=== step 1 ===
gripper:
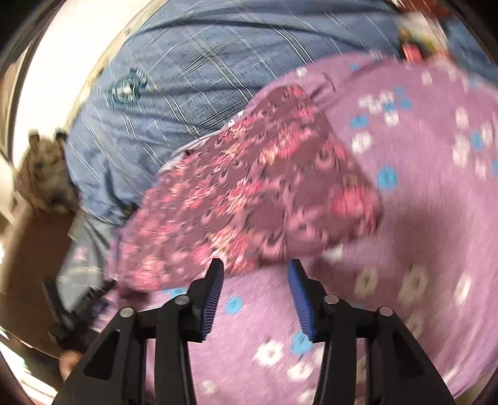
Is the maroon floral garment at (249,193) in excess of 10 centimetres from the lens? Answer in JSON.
{"value": true}
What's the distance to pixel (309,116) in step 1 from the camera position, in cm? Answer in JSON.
{"value_cm": 22.0}
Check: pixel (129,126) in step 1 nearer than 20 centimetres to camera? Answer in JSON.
{"value": false}
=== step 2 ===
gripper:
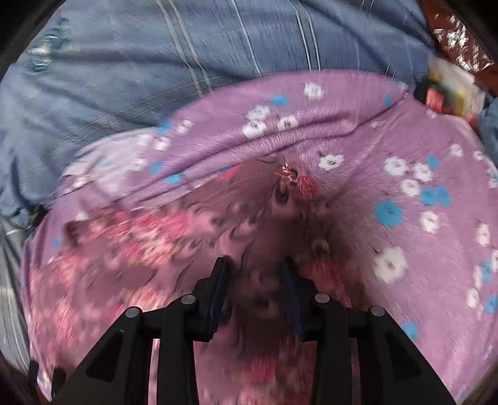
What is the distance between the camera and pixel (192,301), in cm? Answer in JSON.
{"value_cm": 7.4}
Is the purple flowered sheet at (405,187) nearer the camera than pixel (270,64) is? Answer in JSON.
{"value": true}
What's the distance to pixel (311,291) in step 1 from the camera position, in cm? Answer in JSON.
{"value_cm": 8.5}
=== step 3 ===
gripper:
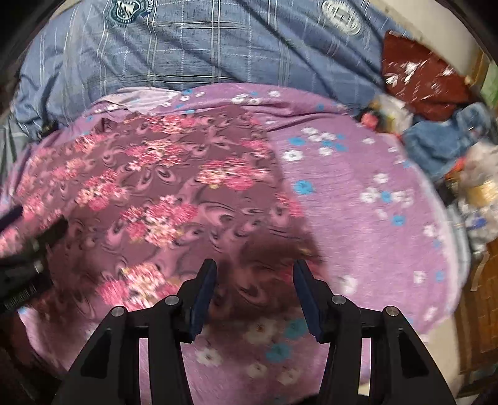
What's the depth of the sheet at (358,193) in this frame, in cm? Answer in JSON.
{"value_cm": 22.3}
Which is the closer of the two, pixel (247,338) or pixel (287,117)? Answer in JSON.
{"value": "pixel (247,338)"}
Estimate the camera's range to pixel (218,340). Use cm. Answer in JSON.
{"value_cm": 12.8}
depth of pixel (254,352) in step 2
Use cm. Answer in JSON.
{"value_cm": 8.7}
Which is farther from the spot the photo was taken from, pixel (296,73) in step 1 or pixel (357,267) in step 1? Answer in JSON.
{"value": "pixel (296,73) in step 1"}
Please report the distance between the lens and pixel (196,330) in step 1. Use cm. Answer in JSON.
{"value_cm": 6.4}
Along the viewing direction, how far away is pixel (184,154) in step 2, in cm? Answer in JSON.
{"value_cm": 17.2}
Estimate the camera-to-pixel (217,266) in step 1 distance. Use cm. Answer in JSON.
{"value_cm": 11.1}
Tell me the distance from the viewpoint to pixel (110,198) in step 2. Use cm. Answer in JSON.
{"value_cm": 18.4}
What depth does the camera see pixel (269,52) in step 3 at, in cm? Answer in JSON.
{"value_cm": 30.9}
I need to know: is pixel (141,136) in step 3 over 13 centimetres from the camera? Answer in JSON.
{"value": true}
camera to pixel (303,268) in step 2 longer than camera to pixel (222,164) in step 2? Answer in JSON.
{"value": false}
